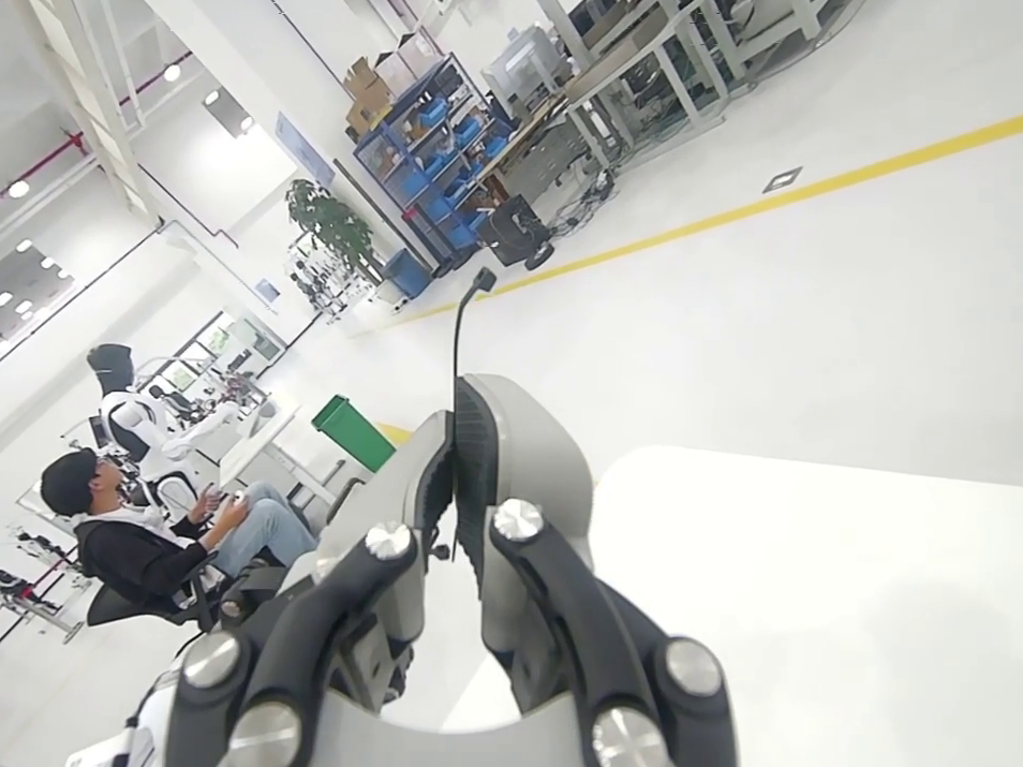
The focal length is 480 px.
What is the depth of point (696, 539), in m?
0.41
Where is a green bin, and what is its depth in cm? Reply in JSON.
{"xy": [337, 421], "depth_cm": 262.7}
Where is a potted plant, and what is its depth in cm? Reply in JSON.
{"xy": [312, 208], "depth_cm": 505.3}
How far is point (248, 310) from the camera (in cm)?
641.8
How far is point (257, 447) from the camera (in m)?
2.47
